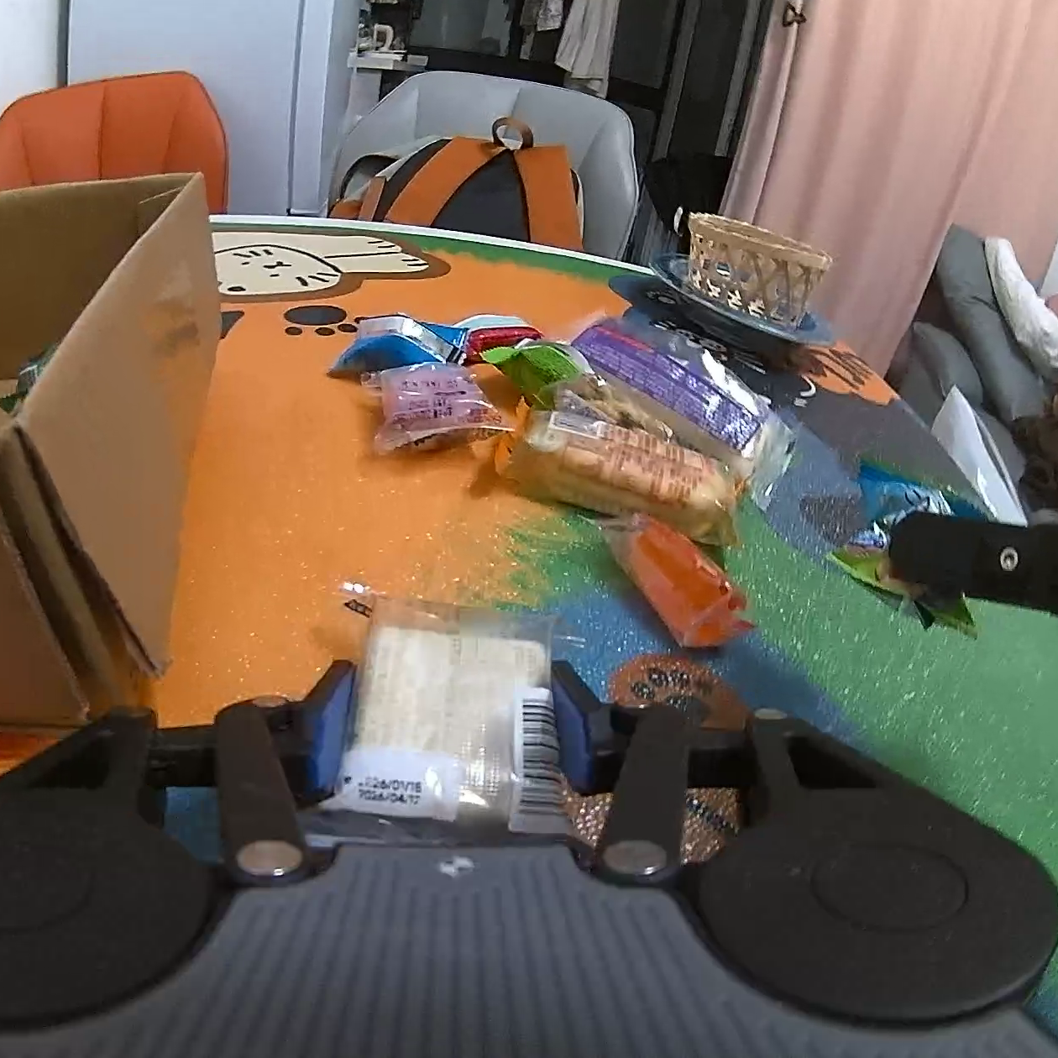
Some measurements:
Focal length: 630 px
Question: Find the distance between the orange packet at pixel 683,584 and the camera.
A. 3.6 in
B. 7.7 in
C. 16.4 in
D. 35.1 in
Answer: B

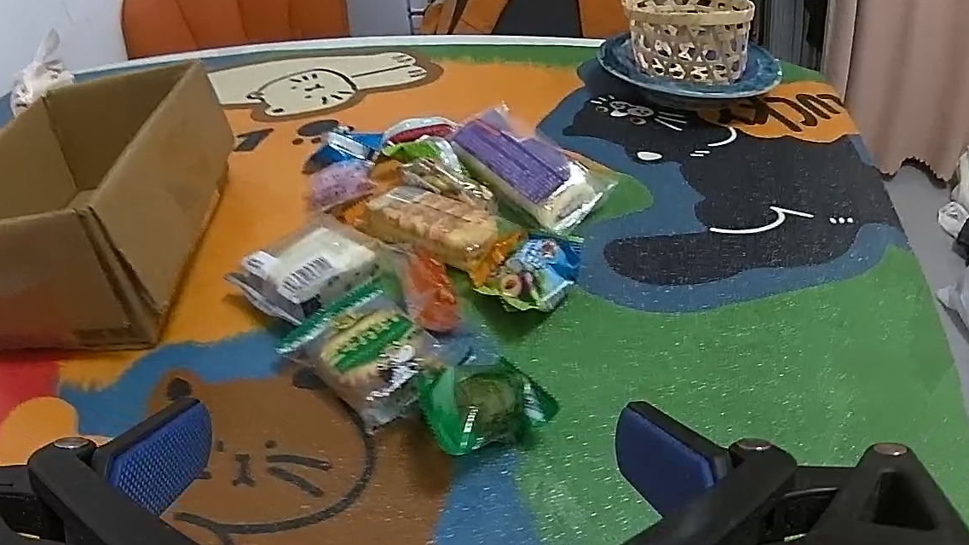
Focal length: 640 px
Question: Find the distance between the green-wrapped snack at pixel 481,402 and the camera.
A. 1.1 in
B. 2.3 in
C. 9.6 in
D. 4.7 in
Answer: C

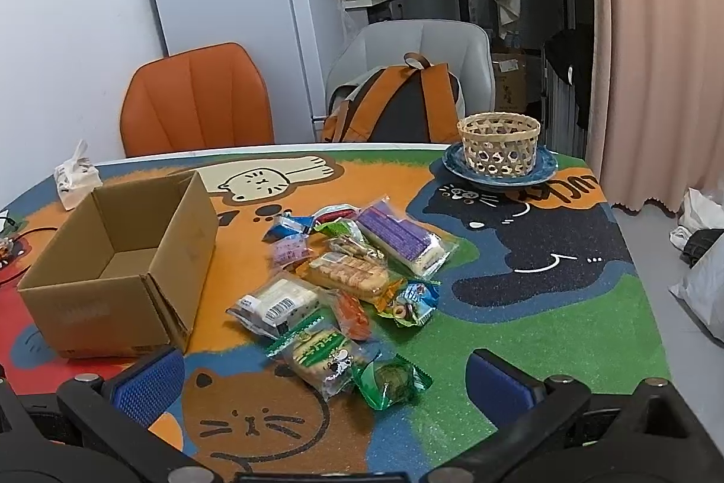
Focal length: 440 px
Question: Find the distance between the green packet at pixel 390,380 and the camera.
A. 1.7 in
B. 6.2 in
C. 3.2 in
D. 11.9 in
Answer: D

